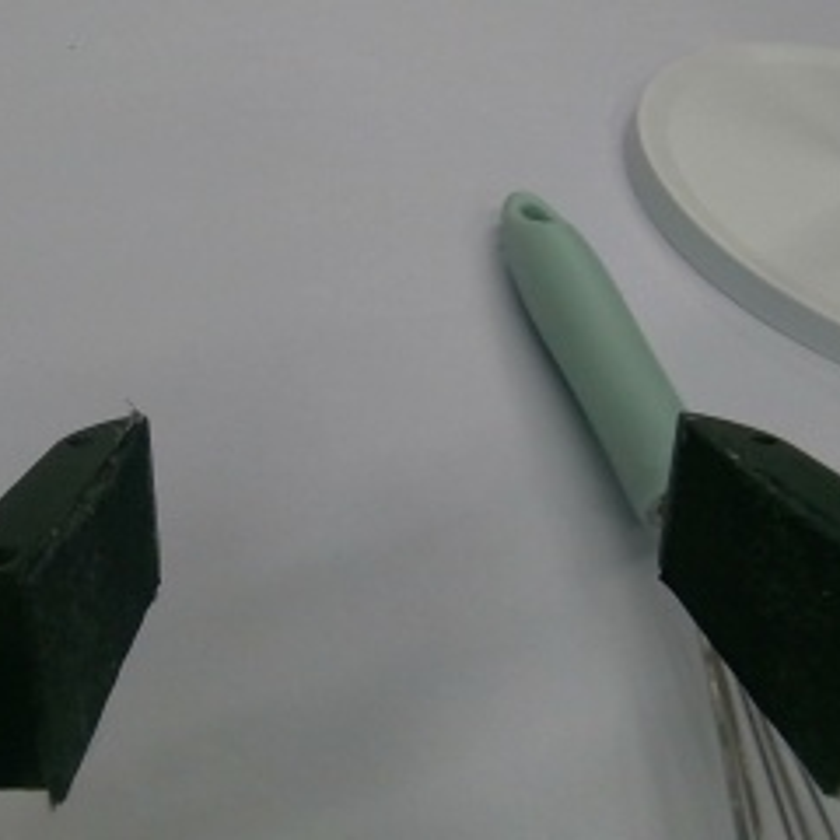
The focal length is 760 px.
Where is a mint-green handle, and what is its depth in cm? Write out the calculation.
Location: (596, 351)
Edge pixels: (560, 372), (640, 329)
Size in the image = √((640 - 560)² + (372 - 329)²) = 91 px
Physical size ≈ 2.3 cm
Distance = focal length × physical size / size in the image = 760 × 2.3 / 91 = 19.2 cm
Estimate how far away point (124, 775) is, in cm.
14.4
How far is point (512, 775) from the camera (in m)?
0.150
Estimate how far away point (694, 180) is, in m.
0.268
